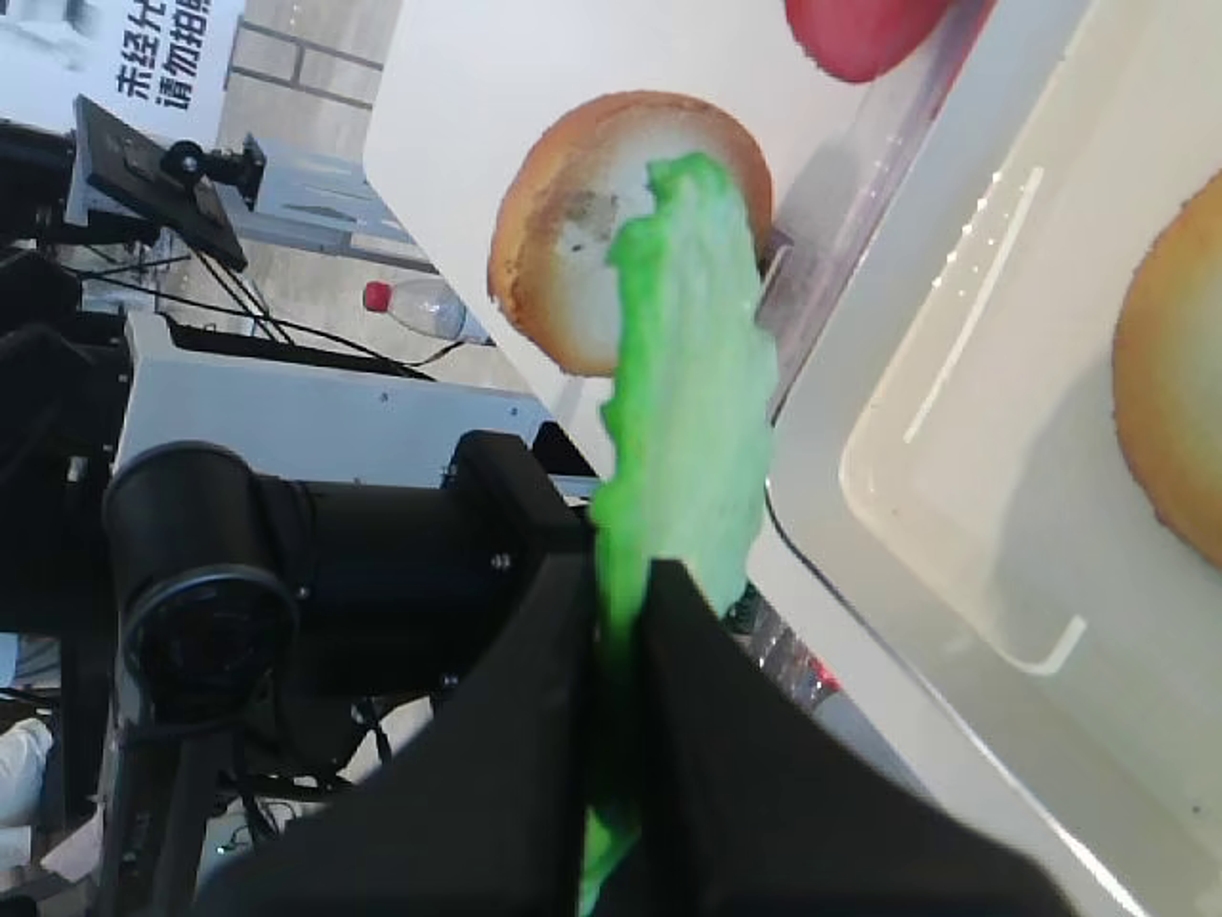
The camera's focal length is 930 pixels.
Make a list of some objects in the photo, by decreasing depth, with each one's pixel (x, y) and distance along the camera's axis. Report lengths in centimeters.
1. white paper sign: [159, 65], 236.7 cm
2. plastic bottle: [428, 306], 104.8 cm
3. round bread bun: [585, 176], 27.8 cm
4. white plastic tray: [949, 463], 27.0 cm
5. round bread bun: [1167, 344], 21.1 cm

